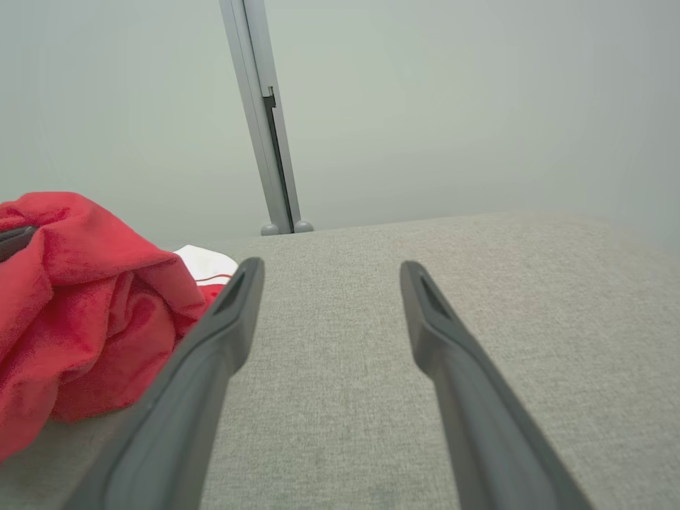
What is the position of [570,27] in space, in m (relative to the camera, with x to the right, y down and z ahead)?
(0.361, -0.357, 0.523)

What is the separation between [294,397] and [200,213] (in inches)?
22.72

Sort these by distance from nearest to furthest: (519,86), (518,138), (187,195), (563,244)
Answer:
(563,244) → (519,86) → (518,138) → (187,195)

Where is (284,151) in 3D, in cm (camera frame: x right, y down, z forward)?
(-10.3, -19.1, 63.6)

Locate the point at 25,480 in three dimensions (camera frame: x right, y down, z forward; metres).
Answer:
(-0.173, 0.125, 0.178)

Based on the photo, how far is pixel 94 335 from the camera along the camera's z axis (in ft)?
0.542

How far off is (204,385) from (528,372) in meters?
0.207

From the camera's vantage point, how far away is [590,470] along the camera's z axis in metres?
0.160

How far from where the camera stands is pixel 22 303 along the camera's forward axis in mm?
144

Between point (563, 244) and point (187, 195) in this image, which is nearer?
point (563, 244)

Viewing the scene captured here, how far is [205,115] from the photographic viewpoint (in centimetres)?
60.0

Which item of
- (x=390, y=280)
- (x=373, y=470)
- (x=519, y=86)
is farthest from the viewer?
(x=519, y=86)

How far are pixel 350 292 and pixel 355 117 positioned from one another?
0.412 metres

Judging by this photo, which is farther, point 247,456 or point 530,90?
point 530,90

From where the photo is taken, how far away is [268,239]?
41.6 cm

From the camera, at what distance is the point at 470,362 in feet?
0.235

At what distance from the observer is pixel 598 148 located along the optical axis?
620mm

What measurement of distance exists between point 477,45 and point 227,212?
537 millimetres

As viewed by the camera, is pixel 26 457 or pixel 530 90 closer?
pixel 26 457

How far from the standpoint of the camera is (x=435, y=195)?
67.6cm

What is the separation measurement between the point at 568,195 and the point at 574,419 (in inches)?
24.30

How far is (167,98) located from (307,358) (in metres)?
0.563

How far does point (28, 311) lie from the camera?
0.482ft
